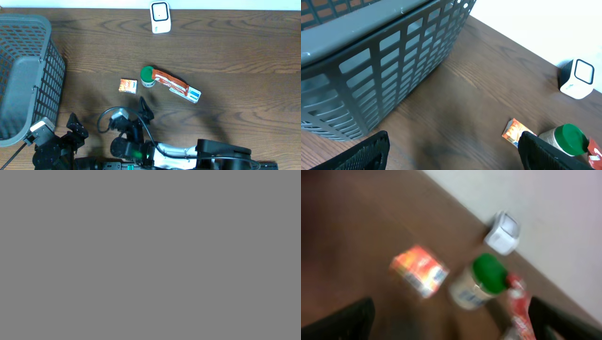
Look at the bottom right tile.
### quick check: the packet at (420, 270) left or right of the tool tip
Left!

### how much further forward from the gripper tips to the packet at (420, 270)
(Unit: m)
Close to 0.125 m.

